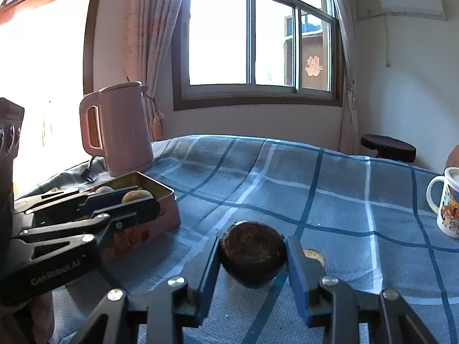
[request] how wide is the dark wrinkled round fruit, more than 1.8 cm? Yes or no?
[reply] Yes.
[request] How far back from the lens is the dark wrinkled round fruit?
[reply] Approx. 10.8 cm.
